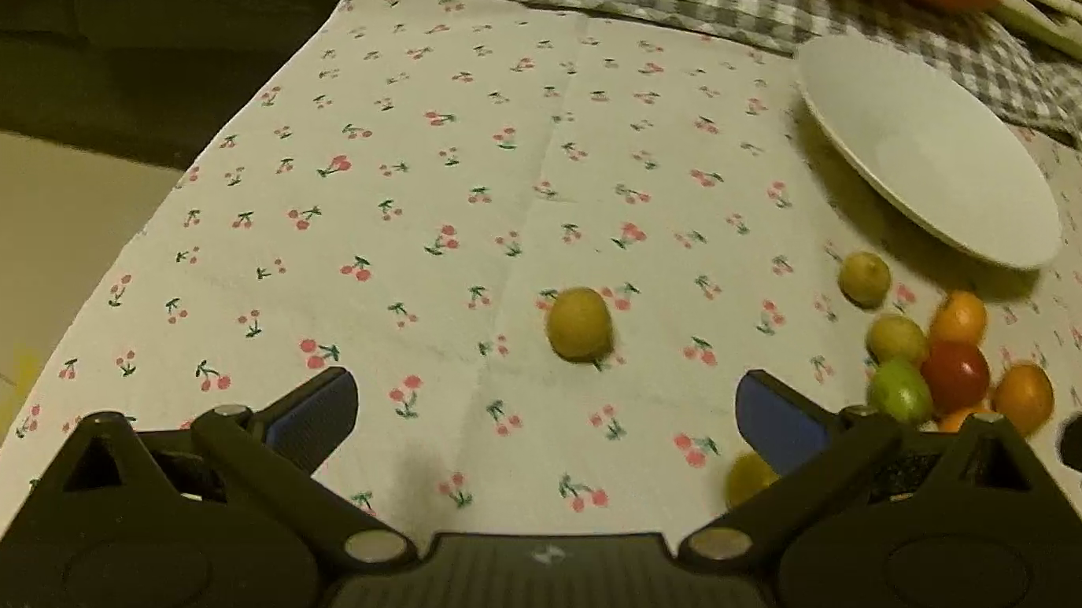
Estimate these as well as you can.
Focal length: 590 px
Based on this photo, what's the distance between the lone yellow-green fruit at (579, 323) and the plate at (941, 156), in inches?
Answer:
12 inches
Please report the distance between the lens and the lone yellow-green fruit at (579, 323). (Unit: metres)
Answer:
0.22 metres
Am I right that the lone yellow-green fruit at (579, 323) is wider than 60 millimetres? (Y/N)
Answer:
N
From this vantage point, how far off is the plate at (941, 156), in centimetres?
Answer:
34 centimetres
